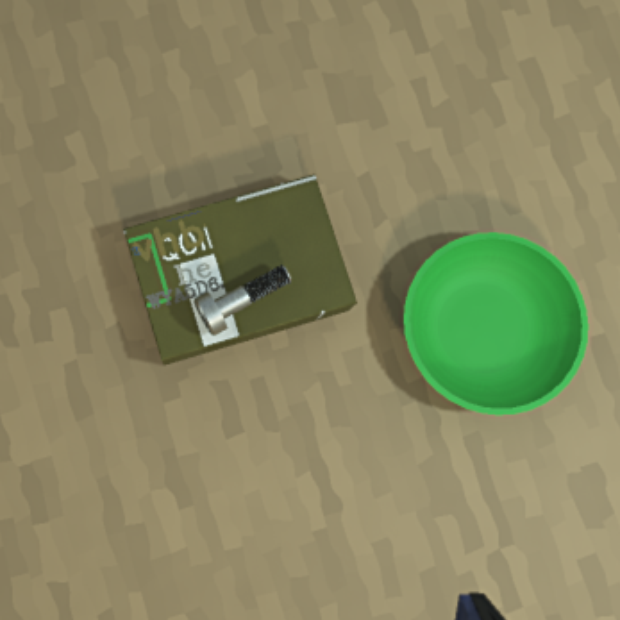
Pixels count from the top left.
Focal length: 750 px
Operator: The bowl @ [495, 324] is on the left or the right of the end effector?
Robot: right
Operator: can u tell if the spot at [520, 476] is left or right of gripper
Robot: right
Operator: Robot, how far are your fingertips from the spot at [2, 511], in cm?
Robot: 25.6
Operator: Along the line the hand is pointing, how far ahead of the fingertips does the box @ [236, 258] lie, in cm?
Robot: 24.2
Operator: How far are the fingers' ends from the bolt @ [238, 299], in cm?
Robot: 22.0
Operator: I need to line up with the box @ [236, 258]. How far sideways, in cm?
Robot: right by 0.7
